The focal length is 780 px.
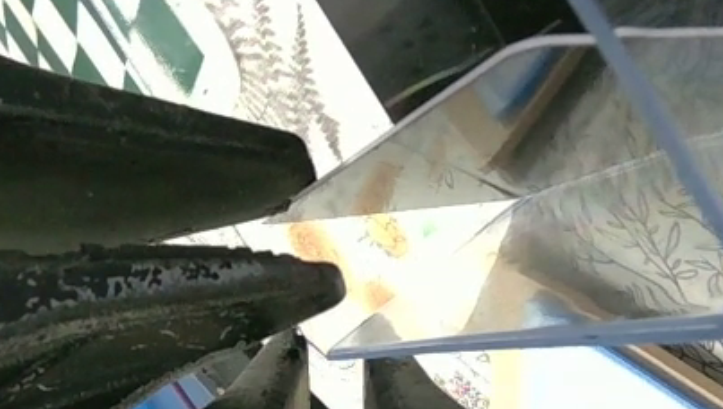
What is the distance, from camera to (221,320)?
9.4cm

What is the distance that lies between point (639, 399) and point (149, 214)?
12.4cm

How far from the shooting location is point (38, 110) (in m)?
0.09

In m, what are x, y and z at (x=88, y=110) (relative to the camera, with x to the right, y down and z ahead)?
(-0.032, -0.011, 0.089)

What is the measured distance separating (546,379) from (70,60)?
0.30 metres

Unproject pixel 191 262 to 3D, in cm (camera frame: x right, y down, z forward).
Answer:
(-2.0, 0.7, 8.9)

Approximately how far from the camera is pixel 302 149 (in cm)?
10.9

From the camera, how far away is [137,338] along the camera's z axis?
0.09m

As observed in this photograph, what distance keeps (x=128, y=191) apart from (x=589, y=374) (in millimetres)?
130

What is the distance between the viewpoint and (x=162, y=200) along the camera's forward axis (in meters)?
0.10

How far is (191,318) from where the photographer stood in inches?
3.53

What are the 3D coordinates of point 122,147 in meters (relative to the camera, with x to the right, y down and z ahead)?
(-0.028, -0.007, 0.091)

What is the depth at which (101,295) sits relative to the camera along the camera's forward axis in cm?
7.9

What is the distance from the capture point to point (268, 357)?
0.12m

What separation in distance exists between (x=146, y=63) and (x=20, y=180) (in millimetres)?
231

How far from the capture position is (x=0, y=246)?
0.341 ft
